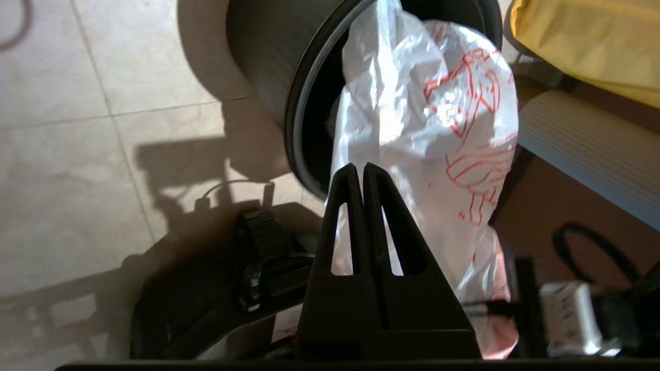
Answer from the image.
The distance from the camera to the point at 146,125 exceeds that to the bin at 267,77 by 6.7 in.
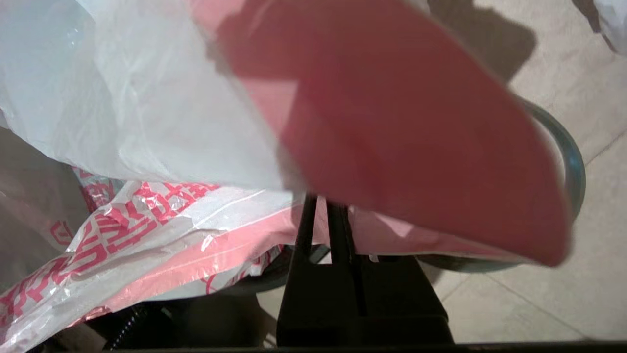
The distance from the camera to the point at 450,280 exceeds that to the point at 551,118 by 4.9 in.
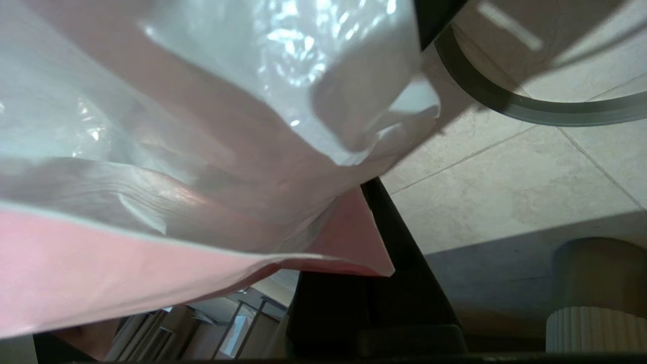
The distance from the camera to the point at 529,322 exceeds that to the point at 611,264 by 11.2 in.
